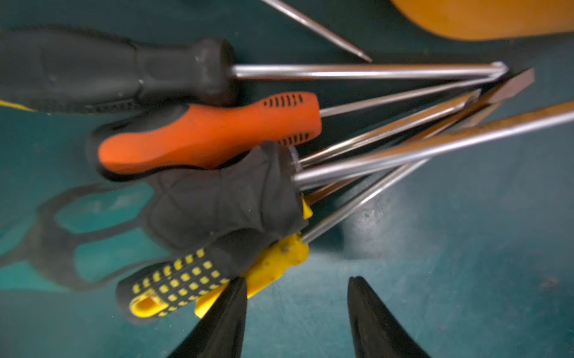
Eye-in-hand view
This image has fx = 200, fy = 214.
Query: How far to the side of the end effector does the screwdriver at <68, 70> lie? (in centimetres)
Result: 6.6 to the left
